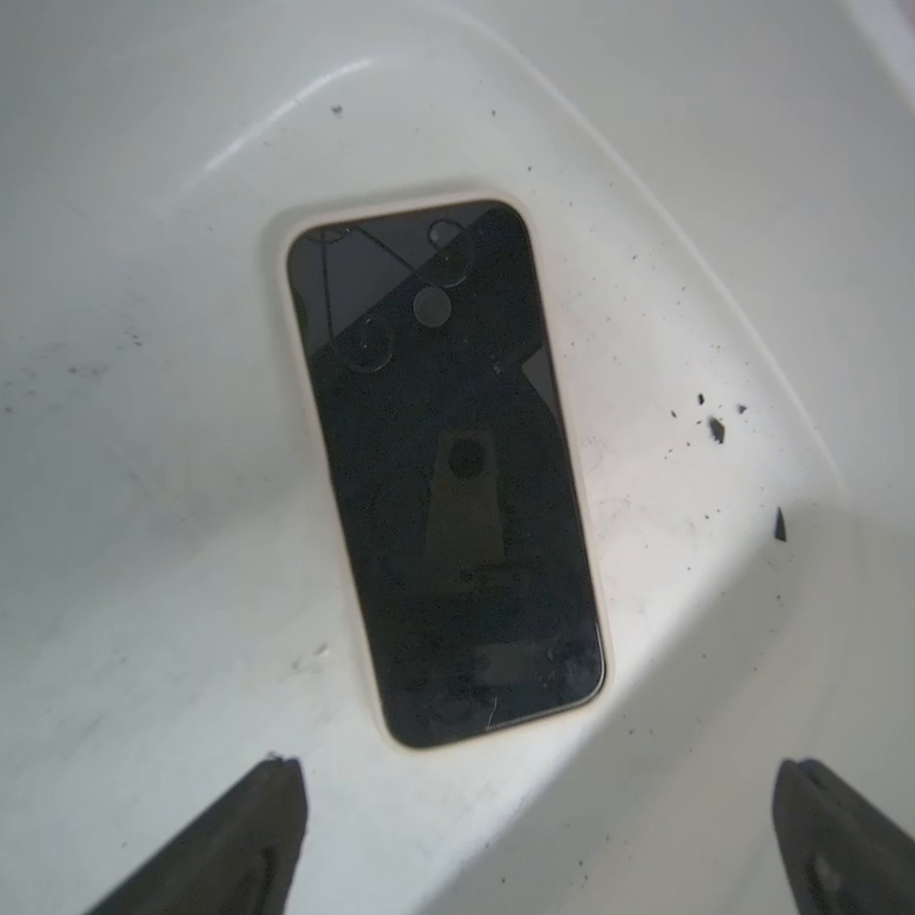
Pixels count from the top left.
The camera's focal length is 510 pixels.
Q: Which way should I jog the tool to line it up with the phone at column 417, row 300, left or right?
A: The phone at column 417, row 300? left.
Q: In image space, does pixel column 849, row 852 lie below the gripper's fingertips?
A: Yep.
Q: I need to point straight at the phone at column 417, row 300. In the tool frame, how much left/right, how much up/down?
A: The gripper should go 3.0 cm left and 6.4 cm up.
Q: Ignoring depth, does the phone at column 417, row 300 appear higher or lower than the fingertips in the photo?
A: In the photo, the phone at column 417, row 300 appears higher than the fingertips.
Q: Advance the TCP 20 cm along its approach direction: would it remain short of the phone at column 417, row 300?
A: Nope
